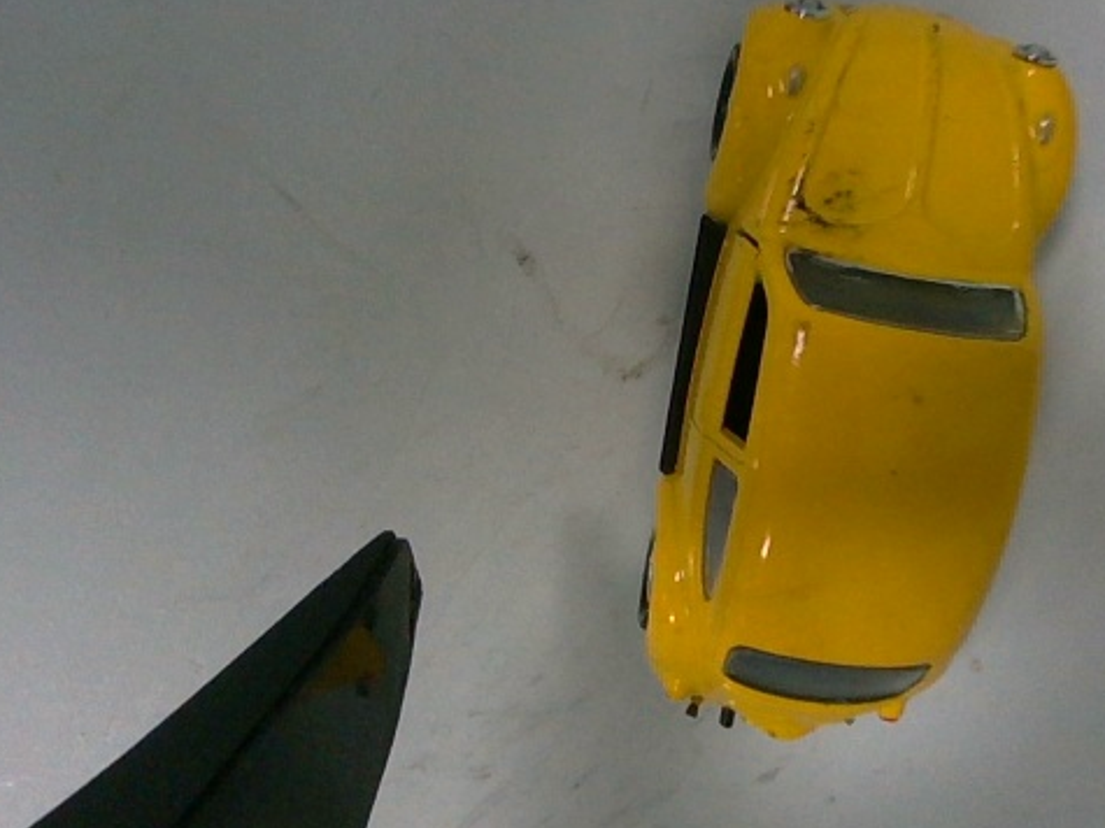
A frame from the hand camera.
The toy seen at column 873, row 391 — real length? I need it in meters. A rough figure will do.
0.09 meters
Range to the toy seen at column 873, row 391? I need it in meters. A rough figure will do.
0.10 meters
